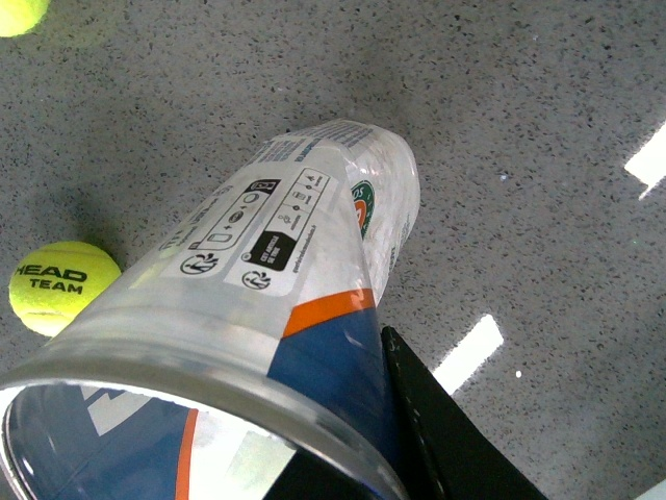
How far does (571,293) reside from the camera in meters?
0.269

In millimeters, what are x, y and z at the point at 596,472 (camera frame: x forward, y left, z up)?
(315, -202, -165)

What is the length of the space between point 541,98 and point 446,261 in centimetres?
11.0

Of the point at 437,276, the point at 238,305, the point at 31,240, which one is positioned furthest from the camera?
the point at 31,240

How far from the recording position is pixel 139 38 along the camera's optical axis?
0.255 m

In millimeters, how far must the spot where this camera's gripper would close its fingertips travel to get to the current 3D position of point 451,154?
180

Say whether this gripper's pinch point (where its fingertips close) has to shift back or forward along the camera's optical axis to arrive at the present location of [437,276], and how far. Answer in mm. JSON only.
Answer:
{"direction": "forward", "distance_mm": 177}

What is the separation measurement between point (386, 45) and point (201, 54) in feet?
0.369

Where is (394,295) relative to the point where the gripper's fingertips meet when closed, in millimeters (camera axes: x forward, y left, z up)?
(186, -34, -6)

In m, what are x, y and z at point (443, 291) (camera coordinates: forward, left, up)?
(0.282, -0.075, -0.024)

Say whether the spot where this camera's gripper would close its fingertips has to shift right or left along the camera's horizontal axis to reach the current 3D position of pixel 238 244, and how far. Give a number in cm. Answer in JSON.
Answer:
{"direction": "left", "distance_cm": 2.6}

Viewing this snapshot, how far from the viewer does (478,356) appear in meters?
0.296

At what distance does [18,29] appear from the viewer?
0.764ft

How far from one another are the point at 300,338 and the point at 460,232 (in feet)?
0.717

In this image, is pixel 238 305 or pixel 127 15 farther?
pixel 127 15

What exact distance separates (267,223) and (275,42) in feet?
0.649

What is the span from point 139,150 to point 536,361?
1.021 feet

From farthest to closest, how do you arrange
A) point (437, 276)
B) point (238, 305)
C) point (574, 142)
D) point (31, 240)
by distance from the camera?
point (31, 240)
point (437, 276)
point (574, 142)
point (238, 305)

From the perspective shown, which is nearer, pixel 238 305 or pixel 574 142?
pixel 238 305

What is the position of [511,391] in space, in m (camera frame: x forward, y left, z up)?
(0.302, -0.131, -0.099)

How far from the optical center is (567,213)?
0.251 m

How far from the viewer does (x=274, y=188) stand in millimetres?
102

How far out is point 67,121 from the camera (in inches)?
11.11

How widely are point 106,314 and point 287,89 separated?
0.213 m

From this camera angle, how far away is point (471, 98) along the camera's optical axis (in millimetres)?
236

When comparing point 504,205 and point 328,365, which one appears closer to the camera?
point 328,365

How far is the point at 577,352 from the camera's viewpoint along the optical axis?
283 millimetres
